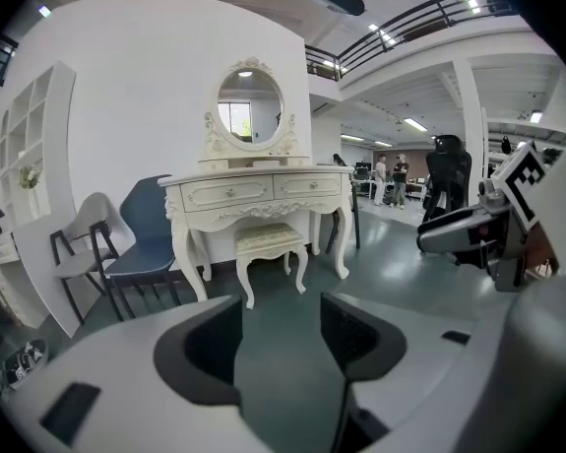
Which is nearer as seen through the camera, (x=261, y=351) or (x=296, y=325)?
(x=261, y=351)

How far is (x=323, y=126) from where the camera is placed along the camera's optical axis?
2949mm

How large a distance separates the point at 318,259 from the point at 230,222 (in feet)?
2.65

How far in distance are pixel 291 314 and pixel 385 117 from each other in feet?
13.12

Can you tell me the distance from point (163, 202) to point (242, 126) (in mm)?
654

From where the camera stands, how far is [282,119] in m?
0.82

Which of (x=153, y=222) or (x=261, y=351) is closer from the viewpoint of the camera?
(x=261, y=351)

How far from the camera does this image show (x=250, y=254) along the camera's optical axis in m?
0.64

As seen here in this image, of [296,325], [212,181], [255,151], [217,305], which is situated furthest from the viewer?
[255,151]

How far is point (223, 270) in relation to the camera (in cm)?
103.3

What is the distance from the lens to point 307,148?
953 millimetres

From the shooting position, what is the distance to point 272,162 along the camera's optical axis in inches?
28.21

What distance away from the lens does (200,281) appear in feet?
2.04

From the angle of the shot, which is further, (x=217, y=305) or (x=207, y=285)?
(x=207, y=285)

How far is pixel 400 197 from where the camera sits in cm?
336.2

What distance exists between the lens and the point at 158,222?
69.3cm

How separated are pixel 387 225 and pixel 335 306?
7.431ft

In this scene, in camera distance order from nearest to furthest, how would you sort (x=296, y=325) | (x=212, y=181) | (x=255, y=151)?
1. (x=212, y=181)
2. (x=296, y=325)
3. (x=255, y=151)

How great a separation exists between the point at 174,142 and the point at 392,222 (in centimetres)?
264.6

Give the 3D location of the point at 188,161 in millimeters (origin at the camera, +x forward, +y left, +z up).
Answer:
(729, 546, 380)

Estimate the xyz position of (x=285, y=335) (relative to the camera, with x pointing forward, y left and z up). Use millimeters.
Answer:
(589, -15, -497)

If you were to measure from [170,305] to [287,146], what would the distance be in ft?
4.10

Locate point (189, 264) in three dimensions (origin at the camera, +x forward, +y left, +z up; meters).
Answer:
(0.559, 0.397, -0.162)
